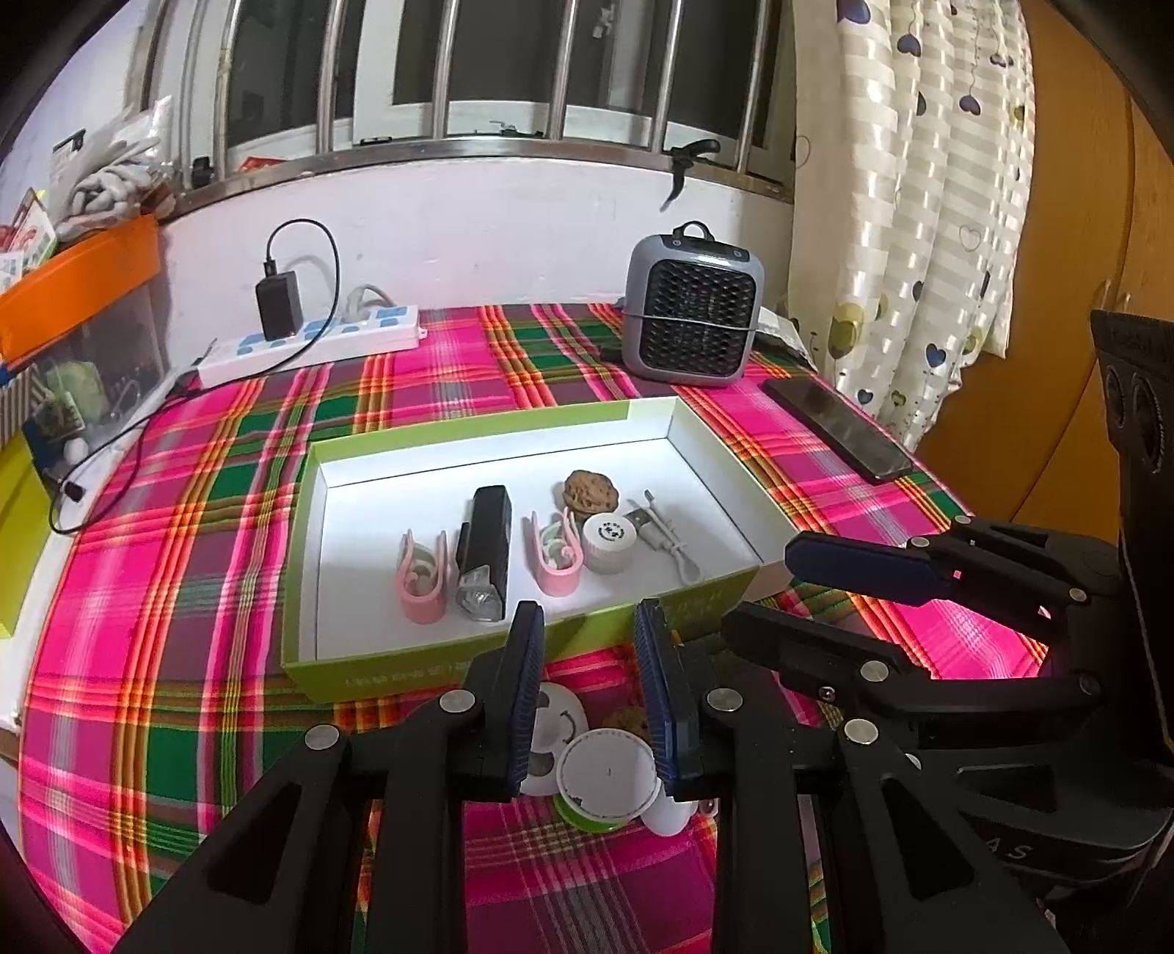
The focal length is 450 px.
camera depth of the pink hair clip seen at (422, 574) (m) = 0.197
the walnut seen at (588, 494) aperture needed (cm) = 2.7
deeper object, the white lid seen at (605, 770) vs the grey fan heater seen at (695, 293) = grey fan heater
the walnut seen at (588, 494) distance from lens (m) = 0.236
